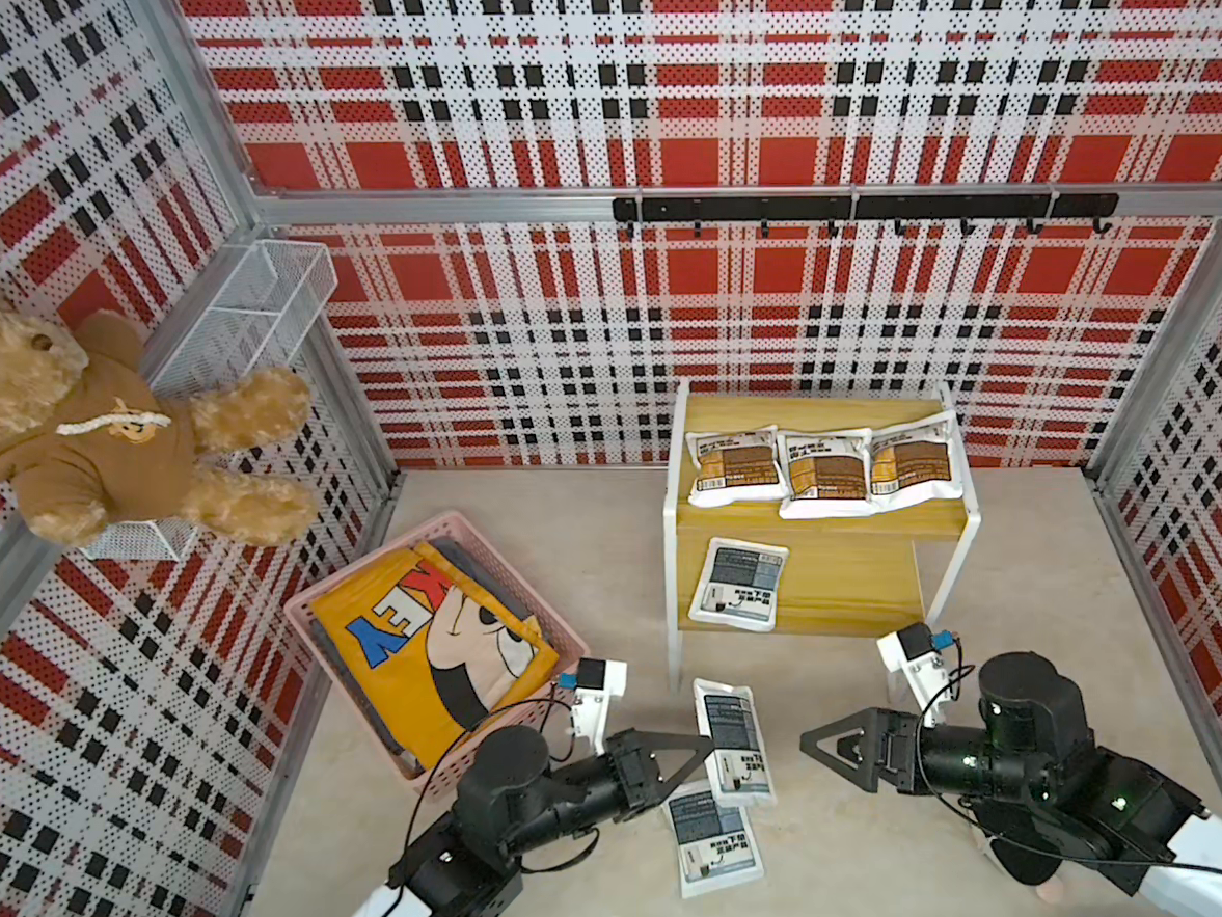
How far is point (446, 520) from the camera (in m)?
1.080
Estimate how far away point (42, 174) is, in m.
0.650
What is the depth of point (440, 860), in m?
0.592
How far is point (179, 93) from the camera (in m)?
0.798
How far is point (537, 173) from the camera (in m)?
0.905
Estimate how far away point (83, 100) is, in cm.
69.3
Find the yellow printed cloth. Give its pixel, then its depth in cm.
(439, 650), 94.9 cm
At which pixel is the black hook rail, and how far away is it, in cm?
(827, 209), 91.4 cm
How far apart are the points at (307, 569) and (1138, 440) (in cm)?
125.0
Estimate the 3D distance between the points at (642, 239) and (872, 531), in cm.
51.7
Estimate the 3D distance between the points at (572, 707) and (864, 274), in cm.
69.5
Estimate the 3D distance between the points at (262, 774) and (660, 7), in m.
0.993
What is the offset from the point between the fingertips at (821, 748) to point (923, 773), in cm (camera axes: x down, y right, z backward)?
0.0, 7.4, 7.6
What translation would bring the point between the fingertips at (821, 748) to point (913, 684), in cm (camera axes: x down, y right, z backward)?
-6.8, 7.3, 4.7
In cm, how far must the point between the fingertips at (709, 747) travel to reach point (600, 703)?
11.2
